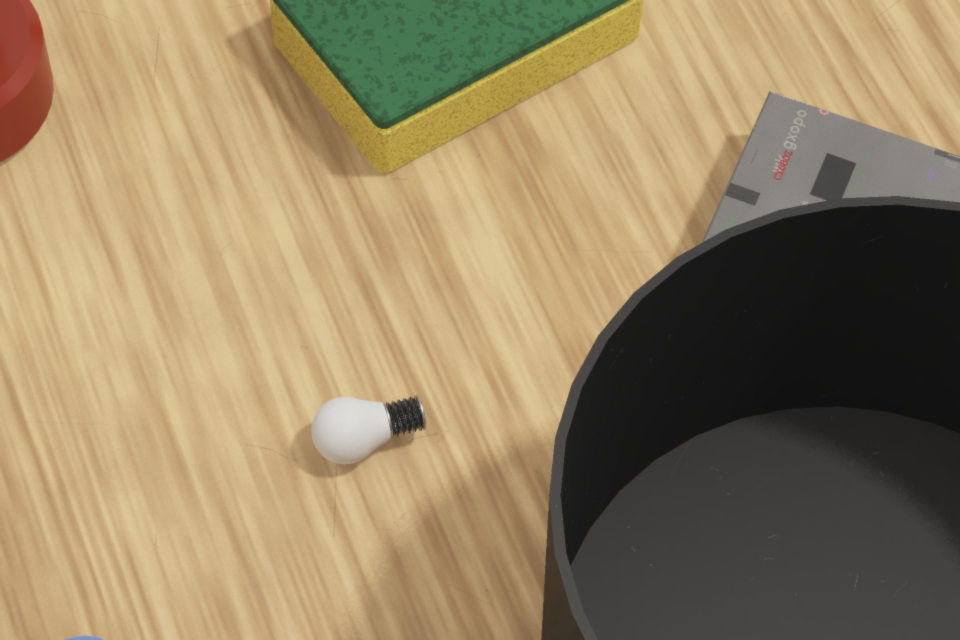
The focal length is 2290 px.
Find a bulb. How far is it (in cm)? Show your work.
Location: (362, 426)
Endpoints: (311, 431), (425, 428)
Size in pixels = sqrt((425 - 311)^2 + (431 - 428)^2) = 114 px
Actual size: about 3.7 cm
Distance = focal length * actual size / size in pixels = 2290 * 3.7 / 114 = 74.3 cm
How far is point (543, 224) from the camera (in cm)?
79.0
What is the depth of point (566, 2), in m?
0.801
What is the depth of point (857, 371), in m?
0.731
